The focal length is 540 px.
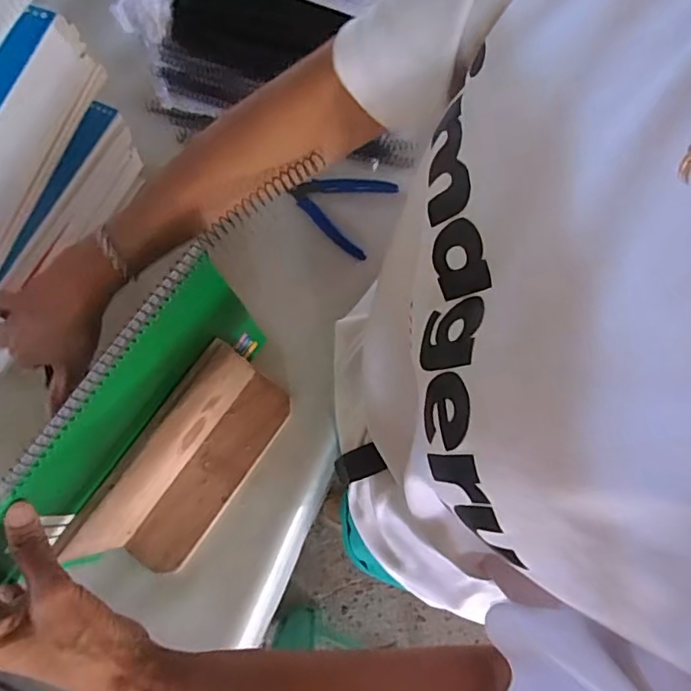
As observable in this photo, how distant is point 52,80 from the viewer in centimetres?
43.8

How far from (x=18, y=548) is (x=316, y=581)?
989 millimetres

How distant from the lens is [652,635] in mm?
189

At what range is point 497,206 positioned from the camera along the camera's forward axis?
0.250 m

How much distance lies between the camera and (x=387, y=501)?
1.351ft

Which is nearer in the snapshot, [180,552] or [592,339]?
[592,339]

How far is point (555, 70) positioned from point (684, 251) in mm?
97

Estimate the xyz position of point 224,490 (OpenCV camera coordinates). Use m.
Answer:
(-0.110, 0.131, 0.494)

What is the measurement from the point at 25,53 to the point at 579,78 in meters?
0.366

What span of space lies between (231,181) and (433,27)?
0.496 ft

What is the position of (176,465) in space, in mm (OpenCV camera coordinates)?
(-148, 105, 476)

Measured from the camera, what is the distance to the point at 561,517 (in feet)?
0.697

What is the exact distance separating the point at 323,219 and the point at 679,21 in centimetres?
40.1

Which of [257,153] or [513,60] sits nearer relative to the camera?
[513,60]

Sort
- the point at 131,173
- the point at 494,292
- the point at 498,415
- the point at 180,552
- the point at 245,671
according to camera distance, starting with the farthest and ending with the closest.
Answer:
the point at 131,173 → the point at 180,552 → the point at 245,671 → the point at 494,292 → the point at 498,415

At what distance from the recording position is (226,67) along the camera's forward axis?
0.599 meters

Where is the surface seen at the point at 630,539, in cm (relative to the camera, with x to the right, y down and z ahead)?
(10.0, 6.8, 19.1)

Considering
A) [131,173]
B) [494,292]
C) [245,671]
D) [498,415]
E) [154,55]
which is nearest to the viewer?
[498,415]

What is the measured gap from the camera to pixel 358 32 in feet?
1.028

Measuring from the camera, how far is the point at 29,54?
378mm

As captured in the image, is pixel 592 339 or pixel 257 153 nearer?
pixel 592 339

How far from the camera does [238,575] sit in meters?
0.480

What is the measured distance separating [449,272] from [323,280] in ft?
0.907
